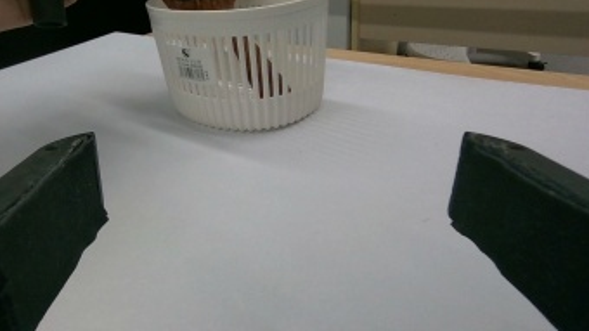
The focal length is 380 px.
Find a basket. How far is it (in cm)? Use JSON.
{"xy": [243, 54], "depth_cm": 27.7}
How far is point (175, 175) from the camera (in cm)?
26.7
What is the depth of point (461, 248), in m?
0.18
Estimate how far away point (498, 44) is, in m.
1.24
